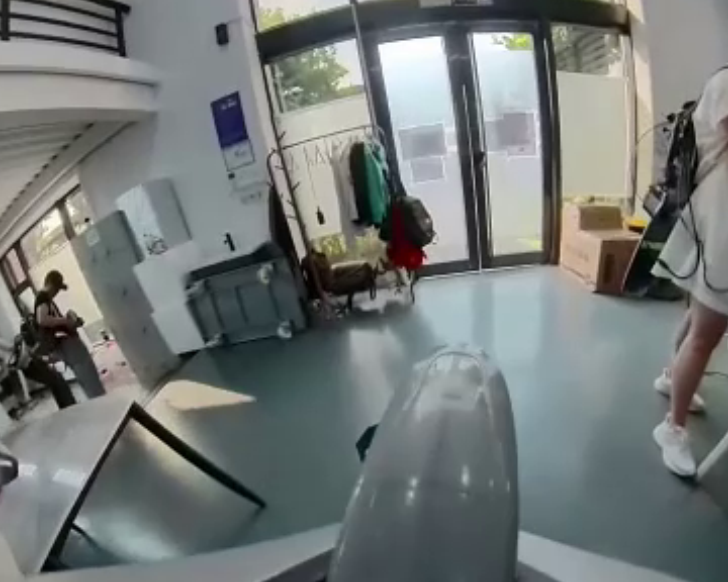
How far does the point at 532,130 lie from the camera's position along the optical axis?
2529 mm

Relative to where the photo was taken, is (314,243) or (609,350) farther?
(314,243)

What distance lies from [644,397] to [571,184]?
2.304 m

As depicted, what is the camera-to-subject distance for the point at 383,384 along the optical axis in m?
1.667

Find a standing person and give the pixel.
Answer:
(720,225)

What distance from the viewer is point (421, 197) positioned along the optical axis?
9.645 ft

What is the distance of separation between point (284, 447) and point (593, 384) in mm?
1610

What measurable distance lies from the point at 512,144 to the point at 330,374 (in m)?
2.574

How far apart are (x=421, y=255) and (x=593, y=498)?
7.403ft

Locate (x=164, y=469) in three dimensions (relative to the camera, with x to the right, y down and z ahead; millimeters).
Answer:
(-1163, 912, 1408)

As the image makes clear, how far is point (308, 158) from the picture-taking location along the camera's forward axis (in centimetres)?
269.7

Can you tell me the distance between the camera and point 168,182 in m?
2.857

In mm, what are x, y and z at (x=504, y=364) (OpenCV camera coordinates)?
(787, 394, 1557)

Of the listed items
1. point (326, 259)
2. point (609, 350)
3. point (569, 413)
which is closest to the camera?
point (569, 413)

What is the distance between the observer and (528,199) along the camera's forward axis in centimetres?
274.7

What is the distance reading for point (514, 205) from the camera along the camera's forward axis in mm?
2791

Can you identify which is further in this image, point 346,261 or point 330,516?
point 346,261

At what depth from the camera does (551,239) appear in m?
2.791
